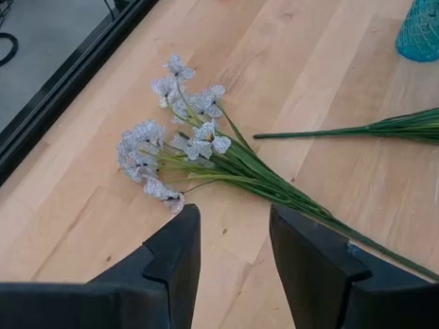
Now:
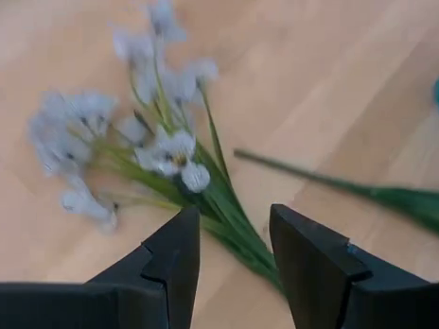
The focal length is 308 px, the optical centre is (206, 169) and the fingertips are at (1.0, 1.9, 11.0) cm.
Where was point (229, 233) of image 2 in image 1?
[263, 183]
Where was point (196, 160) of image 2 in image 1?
[219, 134]
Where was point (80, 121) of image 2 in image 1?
[146, 142]
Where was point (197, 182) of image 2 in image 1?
[223, 146]
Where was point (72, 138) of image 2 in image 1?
[144, 155]
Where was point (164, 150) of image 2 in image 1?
[198, 137]
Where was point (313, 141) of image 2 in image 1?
[310, 111]
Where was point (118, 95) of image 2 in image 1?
[166, 124]
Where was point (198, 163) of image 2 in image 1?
[221, 135]
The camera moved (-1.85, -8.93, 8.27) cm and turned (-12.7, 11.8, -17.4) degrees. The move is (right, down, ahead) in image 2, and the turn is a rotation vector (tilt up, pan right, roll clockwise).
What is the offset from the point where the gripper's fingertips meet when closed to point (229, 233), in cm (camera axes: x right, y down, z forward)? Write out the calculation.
Match in image 1: (263, 183)
Lens distortion: small
Corrected for the turn = (263, 183) rotated by (12.7, -11.8, 17.4) degrees = (204, 122)
Shift in y = 122 - 233 = -111 px
Pixels from centre = 122 - 169 = -47 px
Depth = (focal length × move down - pixels from centre × move ahead) / shift = (308 × (-8.93) - (-47) × 8.27) / (-111) = (-2750.44 - (-388.69)) / (-111) = -2361.75 / (-111) = 21.3 cm
Right of the camera = (x - centre x) × depth / focal length = (229 - 206) × 21.3 / 308 = 1.6 cm
Down from the camera = (y - centre y) × depth / focal length = (233 - 169) × 21.3 / 308 = 4.4 cm
Offset = (right, down, depth) - fingertips = (1.6, 4.4, 21.3) - (1.0, 1.9, 11.0) = (0.6, 2.5, 10.3) cm
Would closing now pinch that exact spot? no
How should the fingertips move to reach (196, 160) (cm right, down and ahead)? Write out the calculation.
Match in image 1: (219, 134)
Lens distortion: small
Corrected for the turn = (219, 134) rotated by (12.7, -11.8, 17.4) degrees = (176, 58)
Shift in y = 58 - 160 = -102 px
Pixels from centre = 58 - 169 = -111 px
Depth = (focal length × move down - pixels from centre × move ahead) / shift = (308 × (-8.93) - (-111) × 8.27) / (-102) = (-2750.44 - (-917.97)) / (-102) = -1832.47 / (-102) = 18.0 cm
Right of the camera = (x - centre x) × depth / focal length = (196 - 206) × 18.0 / 308 = -0.6 cm
Down from the camera = (y - centre y) × depth / focal length = (160 - 169) × 18.0 / 308 = -0.5 cm
Offset = (right, down, depth) - fingertips = (-0.6, -0.5, 18.0) - (1.0, 1.9, 11.0) = (-1.6, -2.4, 7.0) cm
Would closing now pinch that exact spot? no
